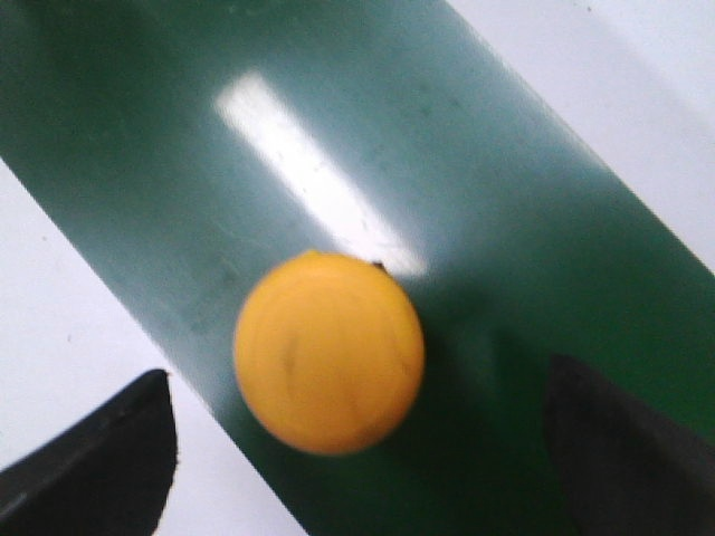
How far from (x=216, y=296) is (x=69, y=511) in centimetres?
11.2

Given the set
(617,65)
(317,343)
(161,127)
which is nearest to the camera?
(317,343)

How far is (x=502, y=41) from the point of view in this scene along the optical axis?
0.254m

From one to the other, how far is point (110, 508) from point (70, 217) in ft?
0.433

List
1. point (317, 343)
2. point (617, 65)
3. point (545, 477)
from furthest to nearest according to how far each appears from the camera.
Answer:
point (617, 65), point (545, 477), point (317, 343)

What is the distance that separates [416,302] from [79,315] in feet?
0.564

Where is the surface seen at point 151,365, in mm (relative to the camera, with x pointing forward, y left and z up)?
(259, 95, -52)

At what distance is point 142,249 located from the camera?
0.624 ft

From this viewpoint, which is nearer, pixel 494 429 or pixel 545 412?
pixel 545 412

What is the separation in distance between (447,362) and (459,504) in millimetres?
44

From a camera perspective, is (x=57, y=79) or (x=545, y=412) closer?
(x=545, y=412)

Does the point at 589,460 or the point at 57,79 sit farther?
the point at 57,79

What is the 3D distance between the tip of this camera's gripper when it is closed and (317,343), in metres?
0.018

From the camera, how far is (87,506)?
82 mm

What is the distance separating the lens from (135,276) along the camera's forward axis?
190mm

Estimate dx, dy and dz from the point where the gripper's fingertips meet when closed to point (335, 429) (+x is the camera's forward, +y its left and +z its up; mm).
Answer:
(5, 7, -7)

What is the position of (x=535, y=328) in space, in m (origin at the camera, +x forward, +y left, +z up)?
(0.176, -0.058, -0.024)

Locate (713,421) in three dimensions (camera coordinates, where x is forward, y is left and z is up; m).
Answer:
(0.169, -0.110, -0.051)

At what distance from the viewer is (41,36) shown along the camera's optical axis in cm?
20.0

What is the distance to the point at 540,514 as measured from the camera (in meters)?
0.172

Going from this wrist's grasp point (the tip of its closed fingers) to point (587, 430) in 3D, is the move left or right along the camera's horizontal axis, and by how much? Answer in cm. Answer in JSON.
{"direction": "right", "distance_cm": 3.8}

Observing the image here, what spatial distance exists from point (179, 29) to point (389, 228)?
103 mm

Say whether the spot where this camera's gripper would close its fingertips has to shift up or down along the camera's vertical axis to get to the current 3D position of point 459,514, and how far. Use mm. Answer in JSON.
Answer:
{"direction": "down", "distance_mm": 49}

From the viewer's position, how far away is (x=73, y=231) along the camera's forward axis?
193 millimetres

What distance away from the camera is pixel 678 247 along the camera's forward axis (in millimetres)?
174

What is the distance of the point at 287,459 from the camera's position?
0.589 ft

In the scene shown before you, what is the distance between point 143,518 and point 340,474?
88 millimetres
